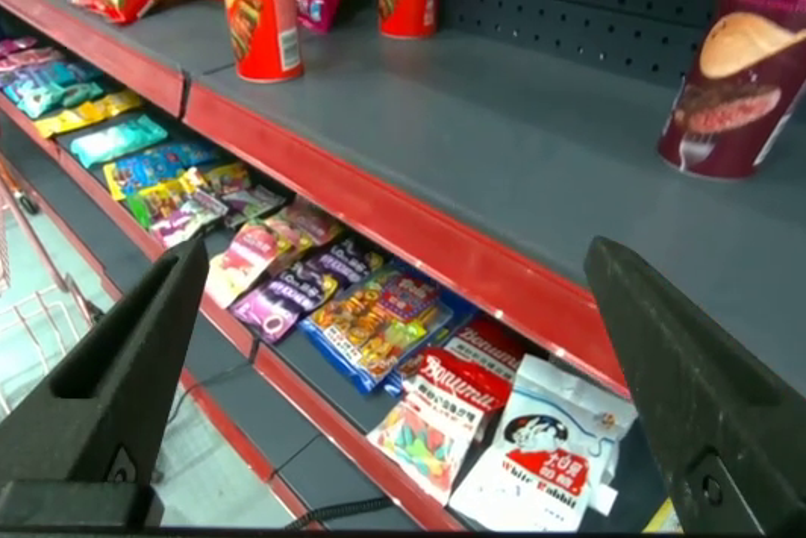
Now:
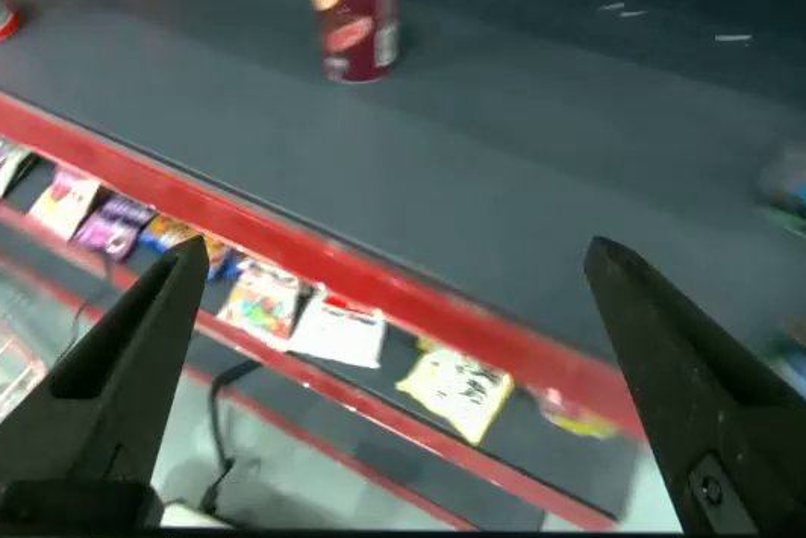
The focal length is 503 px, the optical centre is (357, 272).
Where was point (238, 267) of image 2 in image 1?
[403, 385]
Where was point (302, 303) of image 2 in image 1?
[475, 449]
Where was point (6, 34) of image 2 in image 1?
[289, 76]
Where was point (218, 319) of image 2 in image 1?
[363, 436]
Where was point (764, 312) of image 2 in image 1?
out of view
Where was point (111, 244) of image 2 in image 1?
[267, 324]
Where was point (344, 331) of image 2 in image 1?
[527, 500]
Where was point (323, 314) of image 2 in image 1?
[503, 472]
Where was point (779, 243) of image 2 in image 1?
out of view
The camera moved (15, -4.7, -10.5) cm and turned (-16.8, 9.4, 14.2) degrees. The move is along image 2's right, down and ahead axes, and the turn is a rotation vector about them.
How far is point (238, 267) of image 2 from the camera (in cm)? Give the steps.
In image 1: (403, 385)
Lens distortion: small
Corrected for the turn = (403, 385) rotated by (16.8, -9.4, -14.2) degrees = (328, 232)
Shift in x = 328 - 238 = 90 px
Pixels from centre = 328 - 357 = -29 px
Depth = (focal length × move right - pixels from centre × move ahead) / shift = (503 × 15 - (-29) × (-10.5)) / 90 = (7545 - 304.5) / 90 = 7240.5 / 90 = 80.5 cm
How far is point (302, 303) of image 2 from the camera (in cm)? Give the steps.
In image 1: (475, 449)
Lens distortion: small
Corrected for the turn = (475, 449) rotated by (16.8, -9.4, -14.2) degrees = (406, 272)
Shift in x = 406 - 302 = 104 px
Pixels from centre = 406 - 357 = 49 px
Depth = (focal length × move right - pixels from centre × move ahead) / shift = (503 × 15 - 49 × (-10.5)) / 104 = (7545 - (-514.5)) / 104 = 8059.5 / 104 = 77.5 cm
